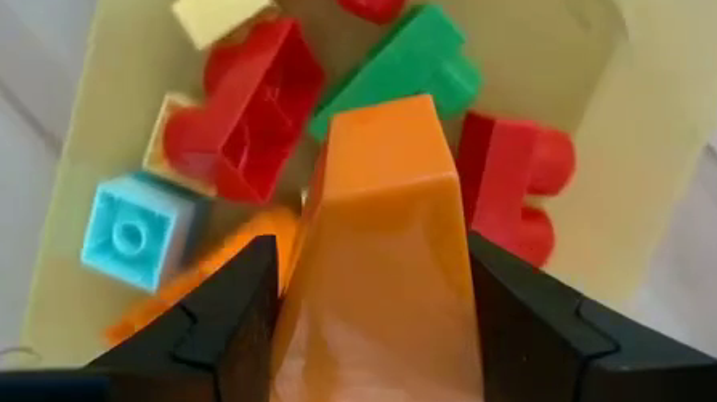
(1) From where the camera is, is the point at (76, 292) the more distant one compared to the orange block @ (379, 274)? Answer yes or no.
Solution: yes
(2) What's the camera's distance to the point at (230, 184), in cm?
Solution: Close to 17.8 centimeters.
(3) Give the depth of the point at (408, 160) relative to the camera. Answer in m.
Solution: The camera is 0.086 meters from the point at (408, 160).
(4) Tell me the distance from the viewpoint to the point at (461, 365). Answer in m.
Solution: About 0.092 meters.
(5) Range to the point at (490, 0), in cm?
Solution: 21.4 centimeters.
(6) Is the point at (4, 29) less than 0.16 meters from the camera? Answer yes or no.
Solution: no
